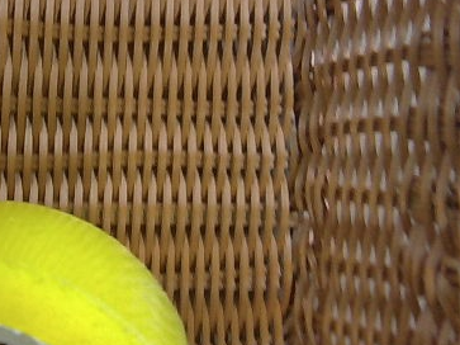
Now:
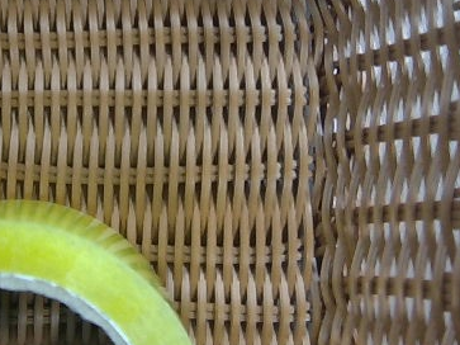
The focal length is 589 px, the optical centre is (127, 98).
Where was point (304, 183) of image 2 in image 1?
[285, 41]
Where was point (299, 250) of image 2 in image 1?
[278, 102]
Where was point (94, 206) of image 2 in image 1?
[95, 59]
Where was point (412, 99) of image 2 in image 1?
out of view
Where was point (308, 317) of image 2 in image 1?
[284, 160]
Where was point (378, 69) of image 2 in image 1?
out of view
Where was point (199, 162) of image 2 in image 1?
[191, 22]
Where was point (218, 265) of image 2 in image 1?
[206, 115]
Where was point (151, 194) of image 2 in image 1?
[147, 50]
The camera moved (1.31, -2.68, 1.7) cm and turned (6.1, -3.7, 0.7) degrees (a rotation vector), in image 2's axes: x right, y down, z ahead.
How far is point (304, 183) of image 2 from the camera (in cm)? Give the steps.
Match in image 1: (285, 41)
Lens distortion: small
Without the rotation = (285, 41) rotated by (-6.1, 3.7, -0.7) degrees = (325, 101)
Parallax in y = 101 - 183 = -82 px
Pixels from centre = 101 - 98 = 3 px
Depth = (focal length * move down - pixels from centre * move ahead) / parallax = (589 * (-2.68) - 3 * 1.7) / (-82) = (-1578.52 - 5.1) / (-82) = -1583.62 / (-82) = 19.3 cm
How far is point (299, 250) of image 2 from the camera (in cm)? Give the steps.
Match in image 1: (278, 102)
Lens distortion: small
Without the rotation = (278, 102) rotated by (-6.1, 3.7, -0.7) degrees = (321, 164)
Parallax in y = 164 - 250 = -86 px
Pixels from centre = 164 - 98 = 66 px
Depth = (focal length * move down - pixels from centre * move ahead) / parallax = (589 * (-2.68) - 66 * 1.7) / (-86) = (-1578.52 - 112.2) / (-86) = -1690.72 / (-86) = 19.7 cm
